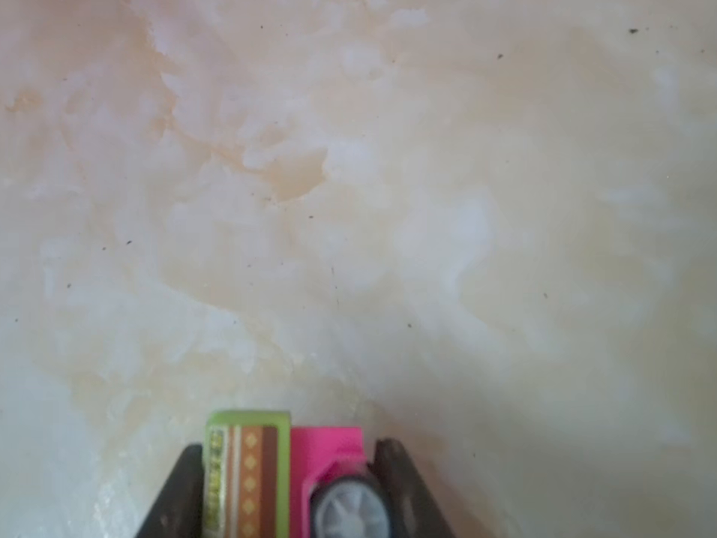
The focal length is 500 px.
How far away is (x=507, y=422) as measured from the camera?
0.133 m

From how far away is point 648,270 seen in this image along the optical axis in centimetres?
13.9

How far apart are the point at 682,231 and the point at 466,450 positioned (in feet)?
0.248

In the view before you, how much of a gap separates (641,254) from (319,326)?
84mm

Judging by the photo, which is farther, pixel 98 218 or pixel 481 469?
pixel 98 218

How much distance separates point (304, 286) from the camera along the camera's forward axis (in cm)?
14.5

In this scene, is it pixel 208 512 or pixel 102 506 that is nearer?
pixel 208 512

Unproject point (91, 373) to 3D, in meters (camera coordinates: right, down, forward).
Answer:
(-0.078, 0.028, 0.144)

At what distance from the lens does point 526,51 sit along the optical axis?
15.7 centimetres

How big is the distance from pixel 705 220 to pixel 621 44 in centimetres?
5.4

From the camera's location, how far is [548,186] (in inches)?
5.77

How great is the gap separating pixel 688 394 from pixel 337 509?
0.304 feet

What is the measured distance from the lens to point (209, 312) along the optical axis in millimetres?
145

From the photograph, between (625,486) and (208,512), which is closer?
(208,512)

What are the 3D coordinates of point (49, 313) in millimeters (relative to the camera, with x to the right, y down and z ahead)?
(-97, 13, 149)

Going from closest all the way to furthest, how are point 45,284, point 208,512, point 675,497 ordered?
point 208,512 → point 675,497 → point 45,284

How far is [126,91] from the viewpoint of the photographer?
16.8 cm

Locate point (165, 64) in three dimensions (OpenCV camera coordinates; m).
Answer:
(-0.071, -0.071, 0.169)

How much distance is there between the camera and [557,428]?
0.132m

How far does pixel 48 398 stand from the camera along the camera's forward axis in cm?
14.3

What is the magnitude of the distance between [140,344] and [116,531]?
4.3 centimetres

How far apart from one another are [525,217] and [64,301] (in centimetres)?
13.9

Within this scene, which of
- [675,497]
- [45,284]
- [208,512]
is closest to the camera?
[208,512]
